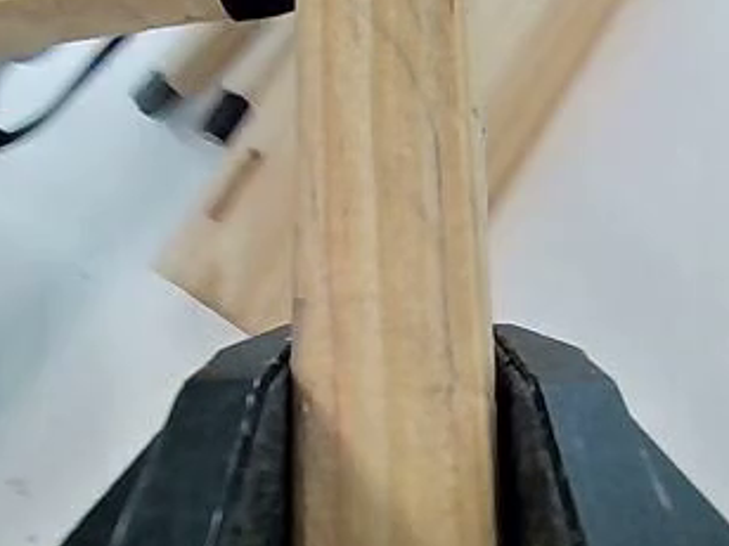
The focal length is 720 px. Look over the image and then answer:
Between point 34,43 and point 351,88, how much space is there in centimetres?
7.4

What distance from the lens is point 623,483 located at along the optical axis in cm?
5.9

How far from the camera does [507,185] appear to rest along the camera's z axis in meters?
0.251

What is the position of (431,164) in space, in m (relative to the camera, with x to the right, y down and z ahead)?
(0.008, -0.013, 0.089)

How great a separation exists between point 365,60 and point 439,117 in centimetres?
1.3

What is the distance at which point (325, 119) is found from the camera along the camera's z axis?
0.305ft

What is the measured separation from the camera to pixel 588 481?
5.9 centimetres

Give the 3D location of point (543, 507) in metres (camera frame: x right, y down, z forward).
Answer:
(0.016, 0.020, 0.061)

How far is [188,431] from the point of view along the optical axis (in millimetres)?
69

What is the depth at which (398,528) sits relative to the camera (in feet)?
0.233

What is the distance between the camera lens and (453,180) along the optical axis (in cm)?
8.8

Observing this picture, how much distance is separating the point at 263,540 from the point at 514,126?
0.689 ft

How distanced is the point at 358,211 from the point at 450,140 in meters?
0.015

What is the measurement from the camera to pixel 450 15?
98mm

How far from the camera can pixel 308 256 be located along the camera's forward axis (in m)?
0.085

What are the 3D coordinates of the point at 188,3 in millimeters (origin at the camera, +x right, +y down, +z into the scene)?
(-31, -47, 131)

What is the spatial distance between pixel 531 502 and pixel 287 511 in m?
0.026

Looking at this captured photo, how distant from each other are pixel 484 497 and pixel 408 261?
0.092ft
